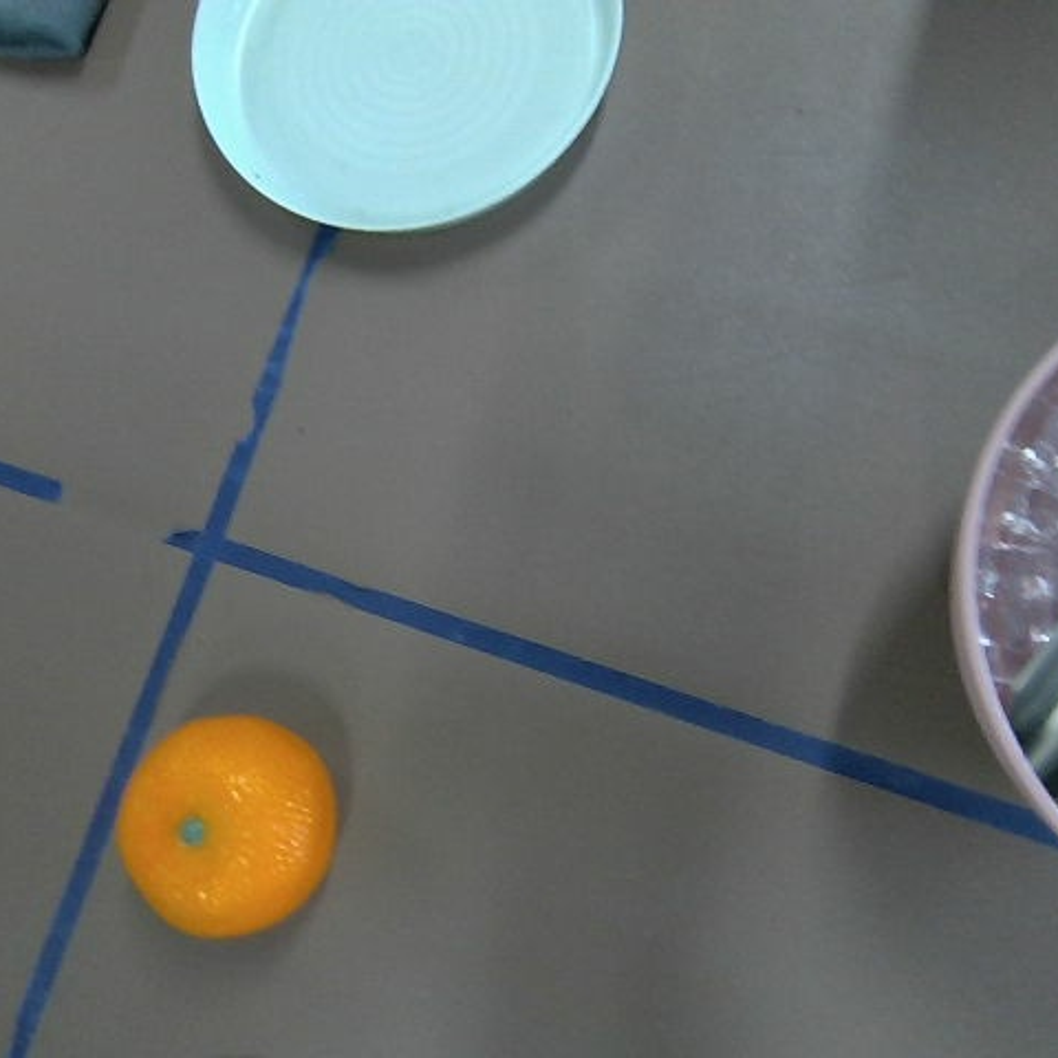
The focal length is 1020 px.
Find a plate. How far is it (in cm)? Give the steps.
Pixel: (375, 115)
Edges: (203, 115), (591, 115)
Apparent size = 591 − 203 = 388 px
True size ≈ 16.6 cm
Depth = focal length × true size ÷ apparent size = 1020 × 16.6 ÷ 388 = 43.6 cm
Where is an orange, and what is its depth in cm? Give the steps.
Pixel: (228, 821)
Edges: (154, 749), (305, 900)
Apparent size = √((305 − 154)² + (900 − 749)²) = 214 px
True size ≈ 7.4 cm
Depth = focal length × true size ÷ apparent size = 1020 × 7.4 ÷ 214 = 35.3 cm
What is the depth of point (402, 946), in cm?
37.8
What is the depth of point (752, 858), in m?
0.365
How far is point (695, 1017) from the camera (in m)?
0.358
